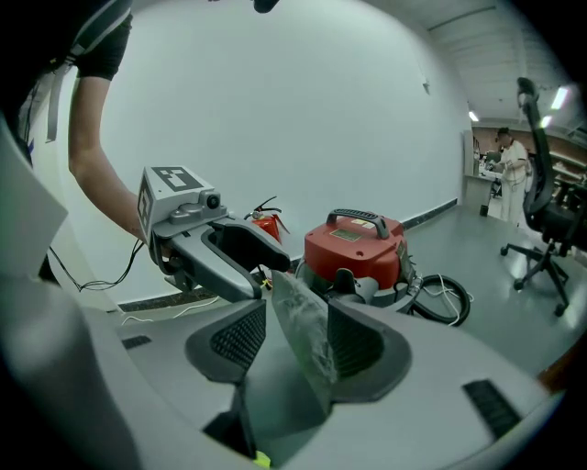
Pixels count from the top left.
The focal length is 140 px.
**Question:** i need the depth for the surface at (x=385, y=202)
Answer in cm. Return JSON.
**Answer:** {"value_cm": 82.1}

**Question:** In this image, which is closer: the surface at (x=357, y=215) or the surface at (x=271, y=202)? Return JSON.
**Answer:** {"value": "surface at (x=357, y=215)"}

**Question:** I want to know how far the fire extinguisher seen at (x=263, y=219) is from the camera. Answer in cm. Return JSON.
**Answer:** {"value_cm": 55.8}

